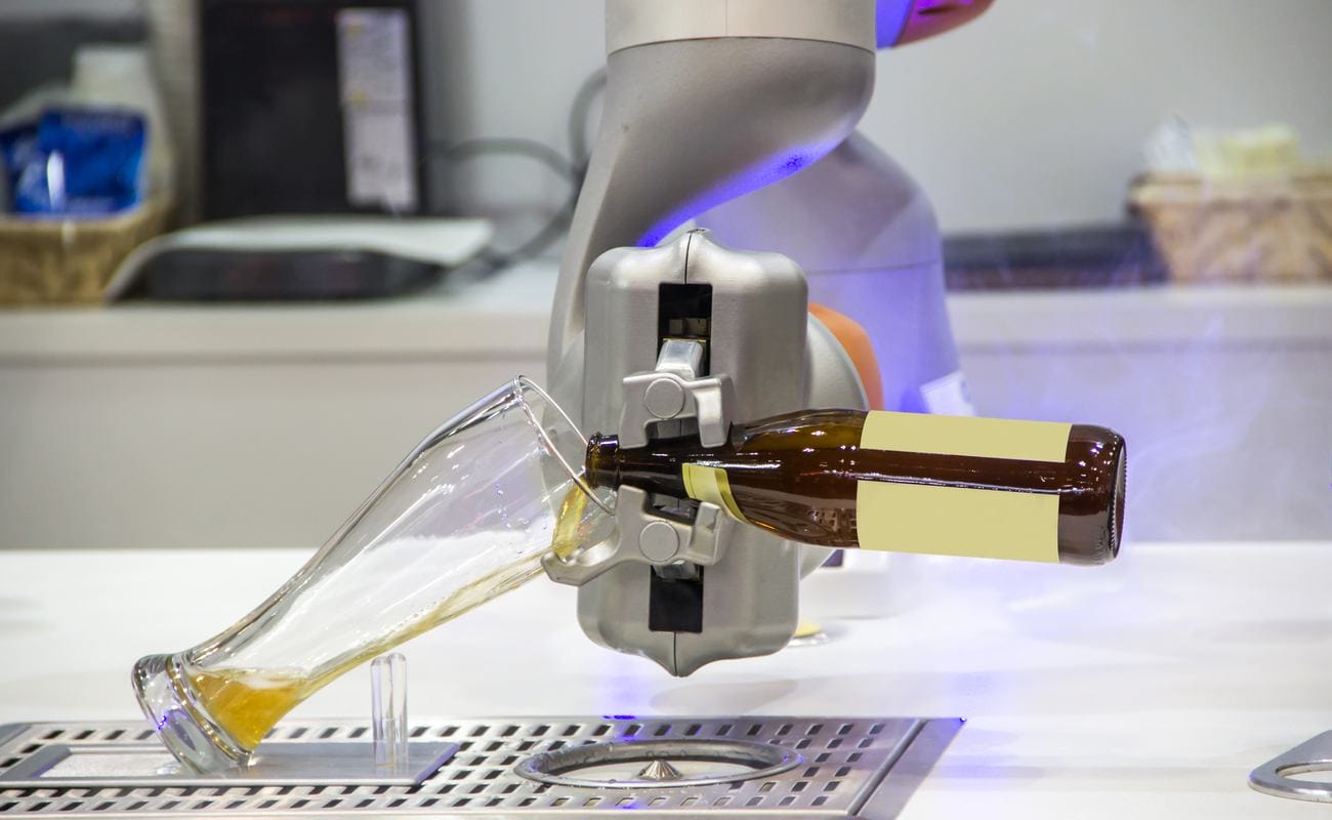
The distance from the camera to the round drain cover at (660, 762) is 1264mm.
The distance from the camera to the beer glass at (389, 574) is 1215mm.
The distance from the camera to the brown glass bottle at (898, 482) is 1144mm.
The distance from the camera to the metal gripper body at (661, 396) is 1190mm.
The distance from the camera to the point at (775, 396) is 1250mm.
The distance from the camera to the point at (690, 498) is 1199mm.
